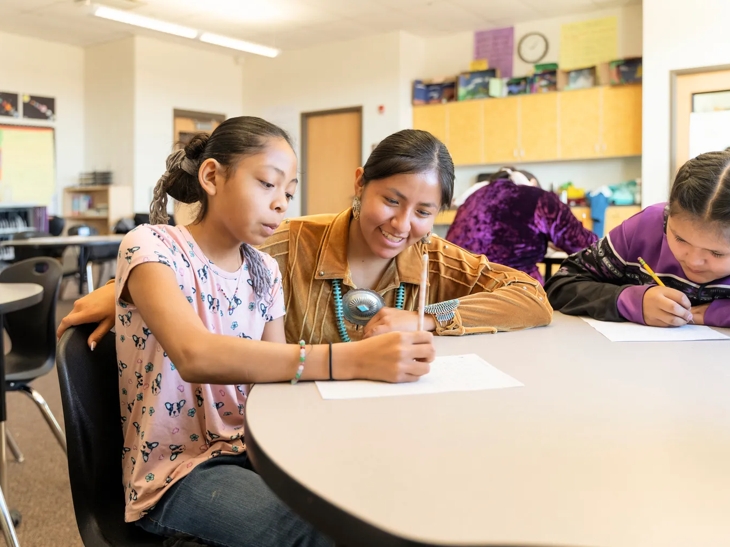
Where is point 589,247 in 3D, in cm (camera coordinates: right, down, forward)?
(61, -7, 181)

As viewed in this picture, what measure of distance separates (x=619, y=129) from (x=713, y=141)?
81cm

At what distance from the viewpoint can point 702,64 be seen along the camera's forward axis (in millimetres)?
5415

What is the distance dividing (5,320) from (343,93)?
5.98 m

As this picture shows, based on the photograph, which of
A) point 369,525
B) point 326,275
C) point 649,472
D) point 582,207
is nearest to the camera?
point 369,525

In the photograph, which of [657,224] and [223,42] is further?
[223,42]

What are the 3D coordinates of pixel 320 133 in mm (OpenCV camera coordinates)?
(-555, -1751, 8201)

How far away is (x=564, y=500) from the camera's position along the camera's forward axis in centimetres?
56

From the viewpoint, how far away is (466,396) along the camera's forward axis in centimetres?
88

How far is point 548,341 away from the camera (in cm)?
129

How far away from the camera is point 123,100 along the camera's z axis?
7707 millimetres

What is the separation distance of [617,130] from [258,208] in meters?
5.73

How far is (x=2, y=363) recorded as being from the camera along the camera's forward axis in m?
2.03

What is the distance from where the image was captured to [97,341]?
1053 mm

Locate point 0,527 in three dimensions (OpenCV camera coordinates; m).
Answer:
(-1.10, 0.77, 1.96)

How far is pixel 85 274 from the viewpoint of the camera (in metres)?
5.44

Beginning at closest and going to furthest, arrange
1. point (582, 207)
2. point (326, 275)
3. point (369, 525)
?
point (369, 525), point (326, 275), point (582, 207)

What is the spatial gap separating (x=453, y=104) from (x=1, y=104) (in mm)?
5107

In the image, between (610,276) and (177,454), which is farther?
(610,276)

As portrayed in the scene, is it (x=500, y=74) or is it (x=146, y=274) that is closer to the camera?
(x=146, y=274)

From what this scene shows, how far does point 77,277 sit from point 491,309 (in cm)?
678

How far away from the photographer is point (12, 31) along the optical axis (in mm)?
7355

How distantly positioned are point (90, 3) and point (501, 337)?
592cm
